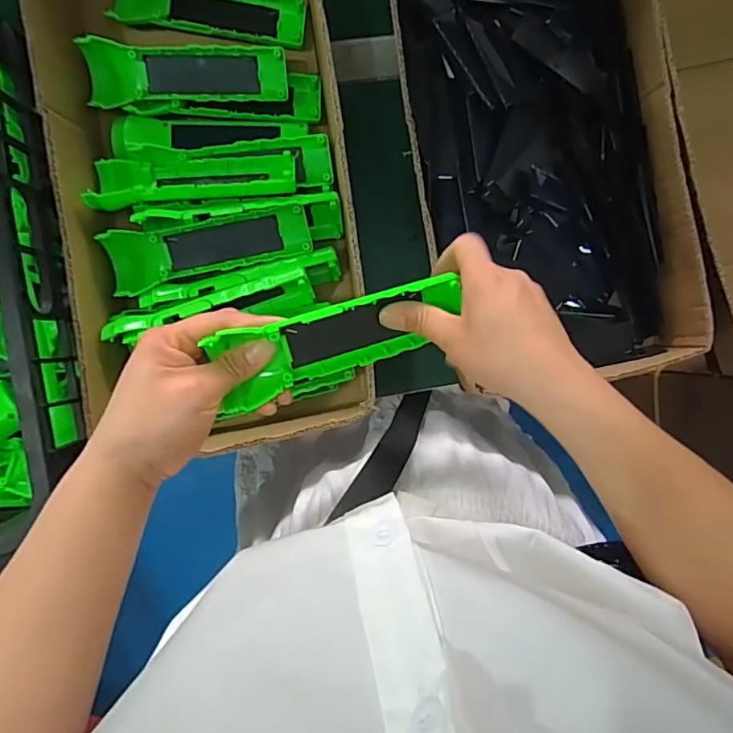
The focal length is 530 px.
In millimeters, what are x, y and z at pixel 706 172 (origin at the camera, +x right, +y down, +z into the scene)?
(386, -221, 554)

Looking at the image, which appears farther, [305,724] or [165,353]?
[165,353]

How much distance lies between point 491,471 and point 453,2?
0.41 m

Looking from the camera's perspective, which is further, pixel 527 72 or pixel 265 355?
pixel 527 72

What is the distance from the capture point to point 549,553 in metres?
0.27

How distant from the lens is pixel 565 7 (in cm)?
45.4

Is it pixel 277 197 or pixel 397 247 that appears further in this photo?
pixel 397 247

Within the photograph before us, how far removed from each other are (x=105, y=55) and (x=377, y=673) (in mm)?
508

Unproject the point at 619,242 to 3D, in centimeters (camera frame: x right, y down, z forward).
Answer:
(23.1, -11.4, 45.8)

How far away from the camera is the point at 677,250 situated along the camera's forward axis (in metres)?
0.45

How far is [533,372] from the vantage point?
297 millimetres

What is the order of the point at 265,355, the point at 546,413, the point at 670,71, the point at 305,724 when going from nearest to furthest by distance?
the point at 305,724
the point at 546,413
the point at 265,355
the point at 670,71

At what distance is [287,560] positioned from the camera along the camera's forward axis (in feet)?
0.79

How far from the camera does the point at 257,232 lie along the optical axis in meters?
0.47

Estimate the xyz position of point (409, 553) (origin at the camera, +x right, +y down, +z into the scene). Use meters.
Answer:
(0.020, 0.079, 0.236)

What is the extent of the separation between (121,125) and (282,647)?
1.452 ft

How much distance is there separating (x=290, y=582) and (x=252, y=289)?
10.51 inches

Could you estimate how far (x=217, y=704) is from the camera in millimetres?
203

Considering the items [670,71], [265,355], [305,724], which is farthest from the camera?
[670,71]

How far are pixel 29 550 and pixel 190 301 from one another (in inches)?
8.50

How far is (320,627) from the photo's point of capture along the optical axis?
8.63 inches

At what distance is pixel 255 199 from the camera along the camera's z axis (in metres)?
0.45

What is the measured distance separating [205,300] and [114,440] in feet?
0.56
